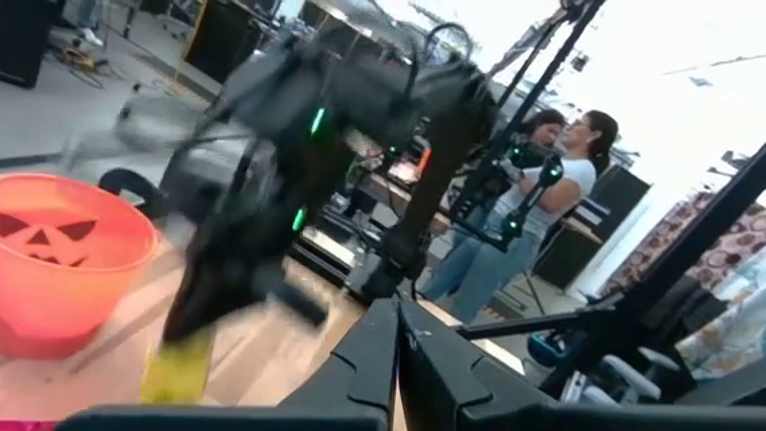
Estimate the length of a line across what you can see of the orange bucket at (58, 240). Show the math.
Real size ≈ 17.0 cm
Edge pixels: (47, 176), (71, 353)
Apparent size = sqrt((71 - 47)^2 + (353 - 176)^2) = 179 px
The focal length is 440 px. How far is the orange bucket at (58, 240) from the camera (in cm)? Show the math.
Depth = focal length * real size / apparent size = 440 * 17.0 / 179 = 41.8 cm
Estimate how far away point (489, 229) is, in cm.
194.8
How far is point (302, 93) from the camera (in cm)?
27.4
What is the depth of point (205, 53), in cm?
500.5
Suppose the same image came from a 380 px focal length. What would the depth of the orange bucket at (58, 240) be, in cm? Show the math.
Depth = focal length * real size / apparent size = 380 * 17.0 / 179 = 36.1 cm
